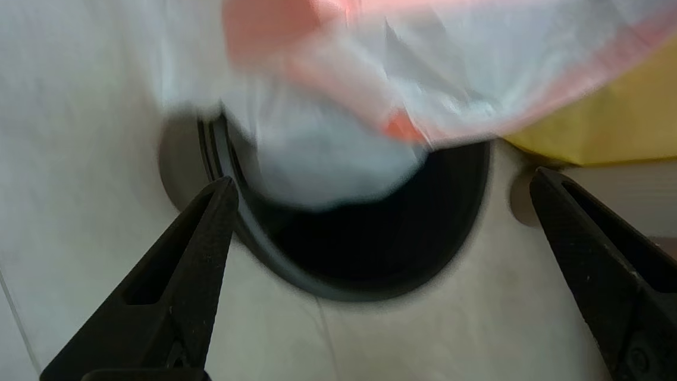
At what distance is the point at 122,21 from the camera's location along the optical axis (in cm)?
41.6

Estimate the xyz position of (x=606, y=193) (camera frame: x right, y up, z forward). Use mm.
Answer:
(482, -5, 677)

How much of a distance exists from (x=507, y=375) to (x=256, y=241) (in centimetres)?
83.2

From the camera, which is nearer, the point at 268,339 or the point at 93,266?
the point at 93,266

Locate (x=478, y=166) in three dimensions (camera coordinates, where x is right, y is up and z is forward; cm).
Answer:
(12.0, 2.1, 32.9)

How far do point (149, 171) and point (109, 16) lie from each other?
6.40 inches

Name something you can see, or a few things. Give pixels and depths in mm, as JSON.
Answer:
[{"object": "bin", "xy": [302, 280], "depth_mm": 219}]

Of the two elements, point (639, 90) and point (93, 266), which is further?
point (639, 90)

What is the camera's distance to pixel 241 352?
47.8 centimetres

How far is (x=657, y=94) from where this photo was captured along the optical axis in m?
0.56

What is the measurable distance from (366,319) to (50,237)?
0.42 m

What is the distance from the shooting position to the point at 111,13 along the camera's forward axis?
41.1cm

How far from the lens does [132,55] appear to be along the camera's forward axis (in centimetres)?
42.0

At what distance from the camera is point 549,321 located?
3.041 ft

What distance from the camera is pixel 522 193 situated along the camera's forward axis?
2.605 feet

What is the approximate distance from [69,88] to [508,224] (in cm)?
80.0

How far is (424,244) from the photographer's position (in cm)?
32.0

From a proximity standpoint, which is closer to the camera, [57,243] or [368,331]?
[57,243]
